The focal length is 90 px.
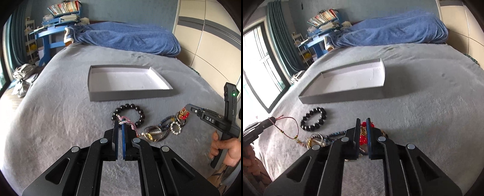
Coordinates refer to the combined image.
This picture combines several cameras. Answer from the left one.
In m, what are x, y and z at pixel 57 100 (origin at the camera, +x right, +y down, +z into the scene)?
(-0.196, 0.001, 0.241)

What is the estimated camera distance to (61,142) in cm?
15.6

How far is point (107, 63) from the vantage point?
1.607 ft

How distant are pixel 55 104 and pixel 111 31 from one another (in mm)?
1015

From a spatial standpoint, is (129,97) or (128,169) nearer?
(128,169)

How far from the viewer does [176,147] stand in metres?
0.18

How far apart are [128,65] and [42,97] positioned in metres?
0.38

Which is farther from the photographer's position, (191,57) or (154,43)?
(191,57)

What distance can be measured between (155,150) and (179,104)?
12.18 inches

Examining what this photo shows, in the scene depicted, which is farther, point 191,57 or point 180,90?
point 191,57

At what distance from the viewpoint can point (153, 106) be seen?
27.8cm

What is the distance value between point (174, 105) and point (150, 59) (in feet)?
1.66

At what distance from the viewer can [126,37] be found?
842 mm

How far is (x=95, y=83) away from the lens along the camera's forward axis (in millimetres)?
327

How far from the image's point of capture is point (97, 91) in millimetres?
235

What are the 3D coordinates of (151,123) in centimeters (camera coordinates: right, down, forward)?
(8.1, 6.2, 23.1)

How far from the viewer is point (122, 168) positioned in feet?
0.46

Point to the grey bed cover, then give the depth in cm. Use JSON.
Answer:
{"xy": [60, 120], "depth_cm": 19.7}
